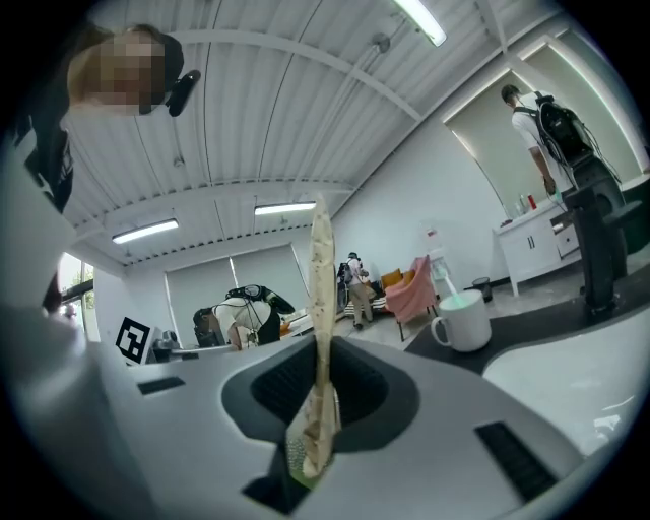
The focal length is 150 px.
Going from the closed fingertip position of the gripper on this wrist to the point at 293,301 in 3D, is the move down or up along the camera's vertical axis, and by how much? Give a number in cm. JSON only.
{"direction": "down", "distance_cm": 102.4}

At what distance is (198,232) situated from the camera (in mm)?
2639

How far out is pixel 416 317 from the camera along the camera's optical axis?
6.877 ft

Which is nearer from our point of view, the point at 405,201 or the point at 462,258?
the point at 462,258

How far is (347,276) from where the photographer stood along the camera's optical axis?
2.74m

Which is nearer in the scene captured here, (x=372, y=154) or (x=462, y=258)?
(x=462, y=258)

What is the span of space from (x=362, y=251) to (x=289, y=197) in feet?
6.68

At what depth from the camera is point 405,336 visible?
170.2cm

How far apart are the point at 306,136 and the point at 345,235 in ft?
8.47

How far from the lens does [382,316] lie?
9.317ft

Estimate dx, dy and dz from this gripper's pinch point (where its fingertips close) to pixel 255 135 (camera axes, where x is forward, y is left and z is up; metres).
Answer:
(1.343, 0.873, 1.577)

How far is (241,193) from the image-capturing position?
203.8 centimetres

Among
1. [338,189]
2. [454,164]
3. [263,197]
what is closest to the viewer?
[454,164]

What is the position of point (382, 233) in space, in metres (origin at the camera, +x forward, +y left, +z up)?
(3.060, -1.133, 0.580)

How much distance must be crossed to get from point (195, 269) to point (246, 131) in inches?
132.75

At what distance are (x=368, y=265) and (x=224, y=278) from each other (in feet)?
11.62

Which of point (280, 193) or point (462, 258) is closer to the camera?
point (462, 258)

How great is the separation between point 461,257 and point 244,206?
12.660ft

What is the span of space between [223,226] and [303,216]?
1991mm

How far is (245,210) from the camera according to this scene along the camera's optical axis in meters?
2.77

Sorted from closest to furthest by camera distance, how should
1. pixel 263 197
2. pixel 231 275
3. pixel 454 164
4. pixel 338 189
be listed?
pixel 454 164 → pixel 263 197 → pixel 338 189 → pixel 231 275

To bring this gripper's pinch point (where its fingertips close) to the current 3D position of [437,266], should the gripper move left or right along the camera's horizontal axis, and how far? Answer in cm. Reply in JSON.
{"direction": "right", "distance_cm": 156.8}

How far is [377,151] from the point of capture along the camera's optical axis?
2438 millimetres

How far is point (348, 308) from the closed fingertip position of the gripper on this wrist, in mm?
3491

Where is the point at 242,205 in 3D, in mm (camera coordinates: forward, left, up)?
(2582, 1618, 1045)

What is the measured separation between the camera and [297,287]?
4.12m

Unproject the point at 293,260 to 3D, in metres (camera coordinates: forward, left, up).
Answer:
(4.301, 0.996, 0.011)
